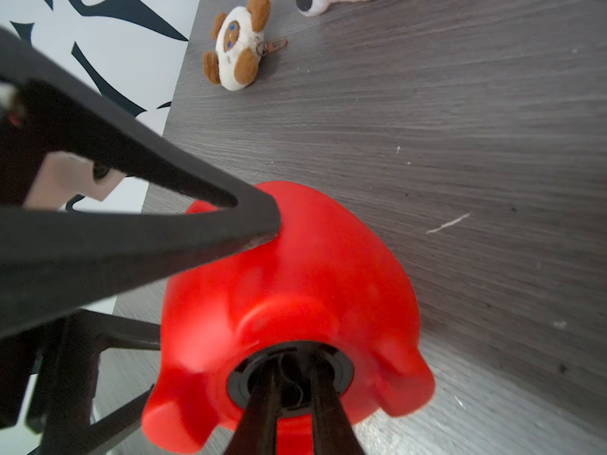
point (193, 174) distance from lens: 65 millimetres.
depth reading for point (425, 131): 163 millimetres.
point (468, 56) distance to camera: 155 millimetres.
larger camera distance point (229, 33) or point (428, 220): Point (229, 33).
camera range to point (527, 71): 136 millimetres.
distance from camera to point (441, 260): 145 millimetres.
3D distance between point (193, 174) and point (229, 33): 260 millimetres.
